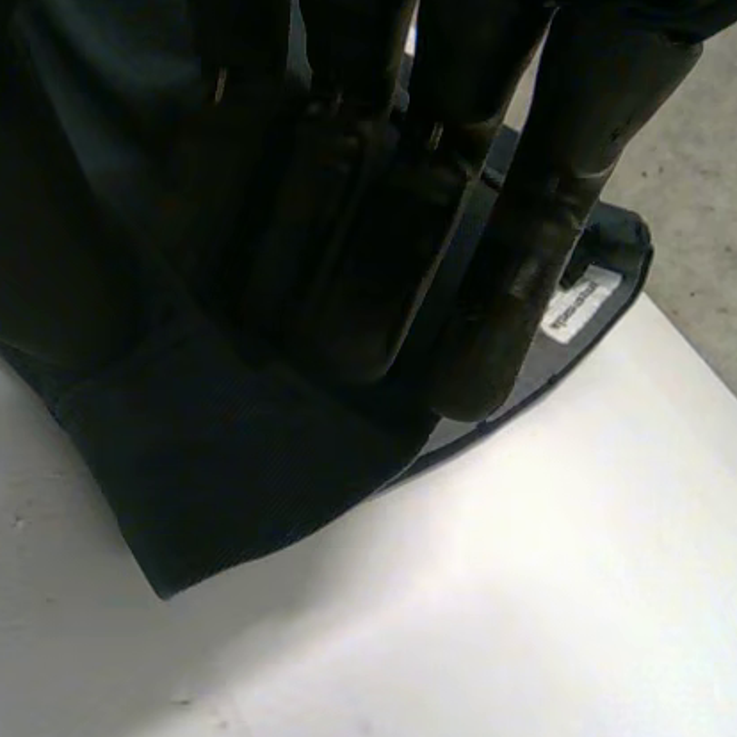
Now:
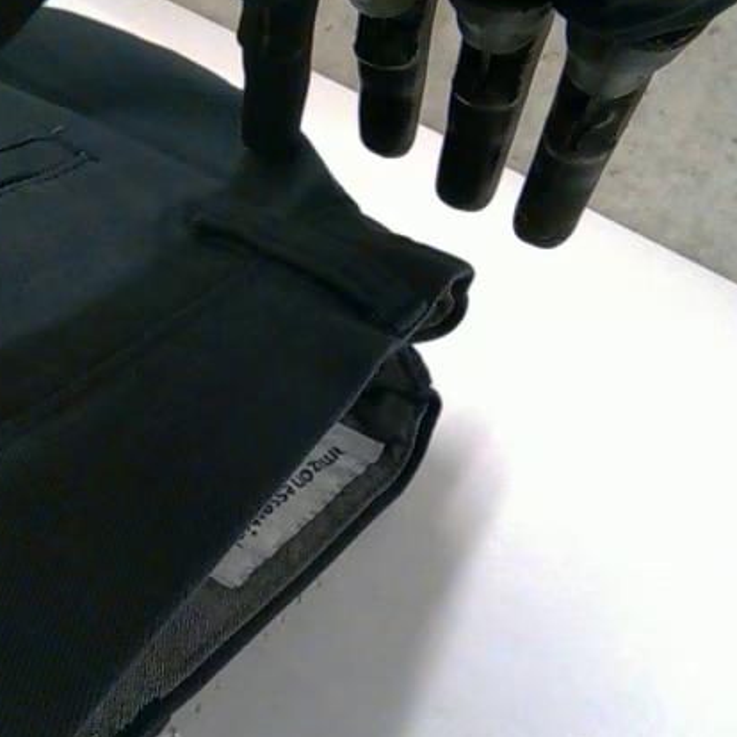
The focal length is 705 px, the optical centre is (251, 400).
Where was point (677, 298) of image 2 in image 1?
[725, 447]
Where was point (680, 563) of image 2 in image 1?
[589, 649]
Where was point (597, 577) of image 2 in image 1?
[497, 616]
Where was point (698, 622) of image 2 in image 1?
[576, 703]
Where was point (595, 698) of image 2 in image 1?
[434, 708]
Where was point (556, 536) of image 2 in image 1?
[477, 565]
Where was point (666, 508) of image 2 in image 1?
[603, 599]
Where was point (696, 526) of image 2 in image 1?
[624, 629]
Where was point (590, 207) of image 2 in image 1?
[683, 334]
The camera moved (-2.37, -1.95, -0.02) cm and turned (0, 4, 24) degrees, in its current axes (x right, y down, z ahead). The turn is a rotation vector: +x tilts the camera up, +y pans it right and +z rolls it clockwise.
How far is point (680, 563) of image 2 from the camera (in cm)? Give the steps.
In image 1: (589, 649)
Lens distortion: small
Without the rotation = (589, 649) rotated by (0, -4, -24) degrees = (600, 497)
Parallax in x = 600 - 680 = -80 px
Pixels from centre = 600 - 251 = 349 px
Depth = (focal length * move right - pixels from centre * move ahead) / parallax = (705 * (-2.37) - 349 * (-0.02)) / (-80) = (-1670.85 - (-6.98)) / (-80) = -1663.87 / (-80) = 20.8 cm
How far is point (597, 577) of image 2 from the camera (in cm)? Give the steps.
In image 1: (497, 616)
Lens distortion: small
Without the rotation = (497, 616) rotated by (0, -4, -24) degrees = (509, 505)
Parallax in x = 509 - 597 = -88 px
Pixels from centre = 509 - 251 = 258 px
Depth = (focal length * move right - pixels from centre * move ahead) / parallax = (705 * (-2.37) - 258 * (-0.02)) / (-88) = (-1670.85 - (-5.16)) / (-88) = -1665.69 / (-88) = 18.9 cm
